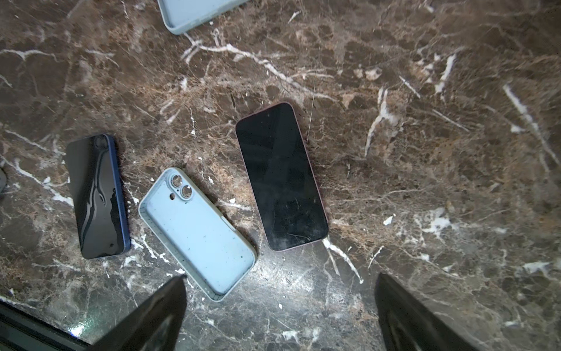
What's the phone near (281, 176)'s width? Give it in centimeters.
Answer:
That'd be about 7.0 cm.
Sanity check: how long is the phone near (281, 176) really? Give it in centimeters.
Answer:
It's about 14.6 cm long.
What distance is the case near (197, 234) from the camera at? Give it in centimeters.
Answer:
I'd estimate 23.7 cm.
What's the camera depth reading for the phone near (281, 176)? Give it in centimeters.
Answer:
That's 21.8 cm.
